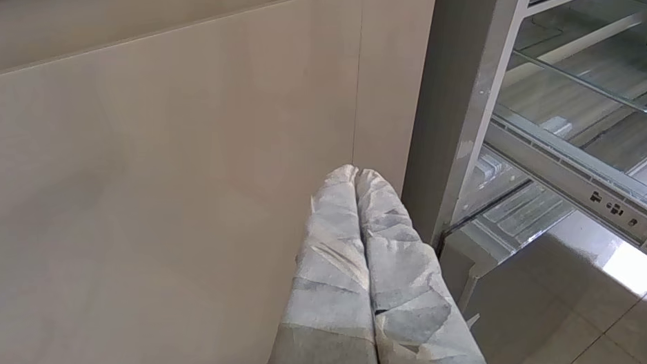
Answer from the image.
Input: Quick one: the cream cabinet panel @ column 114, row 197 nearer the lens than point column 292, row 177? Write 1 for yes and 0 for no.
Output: 1
